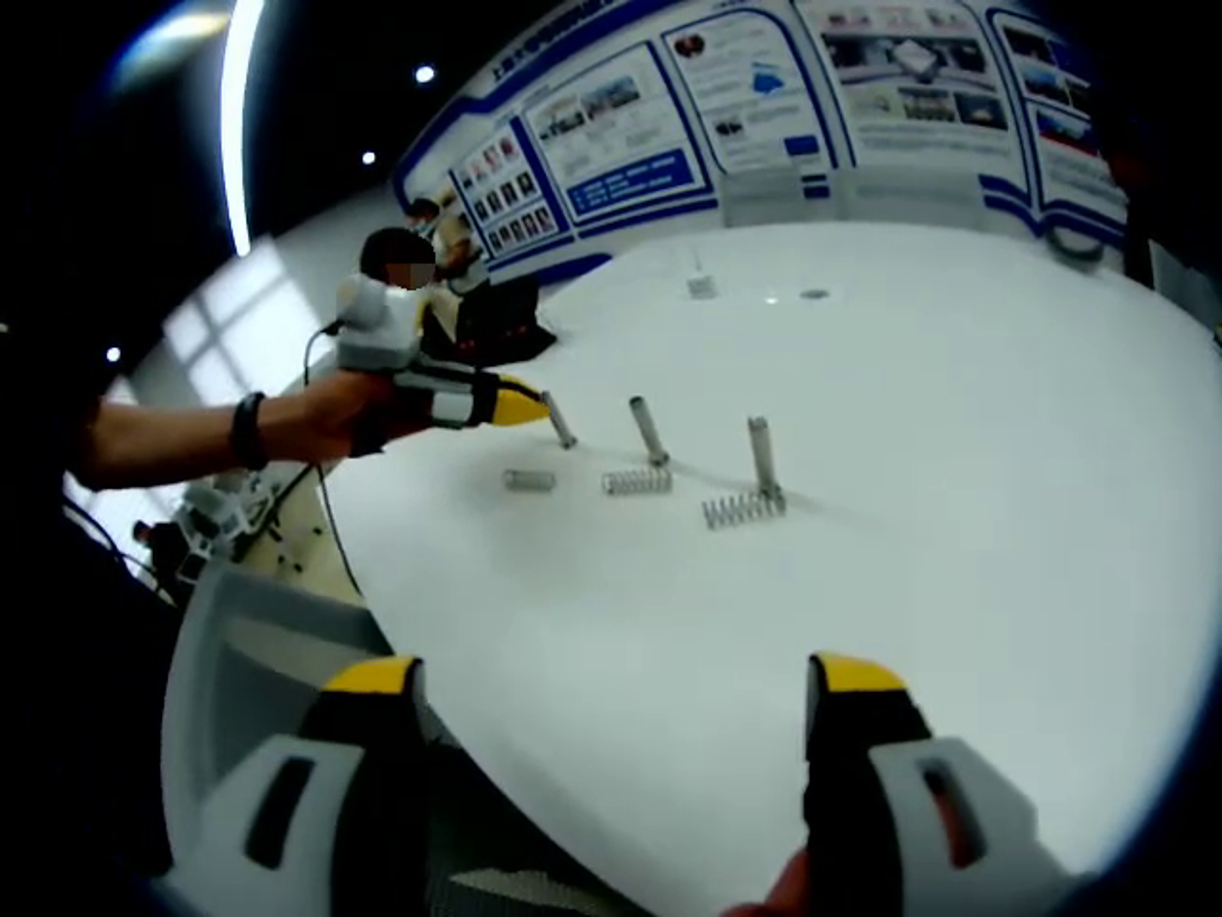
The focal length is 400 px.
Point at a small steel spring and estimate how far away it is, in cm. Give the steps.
Location: (642, 478)
Edges: (603, 484), (670, 479)
Size in the image = √((670 - 603)² + (484 - 479)²) = 67 px
True size ≈ 5.1 cm
Depth = focal length × true size / size in the image = 400 × 5.1 / 67 = 30.4 cm
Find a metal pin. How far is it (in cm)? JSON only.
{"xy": [638, 405], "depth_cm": 27.5}
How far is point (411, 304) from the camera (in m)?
0.25
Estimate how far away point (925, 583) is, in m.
0.16
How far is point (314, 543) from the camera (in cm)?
209.9
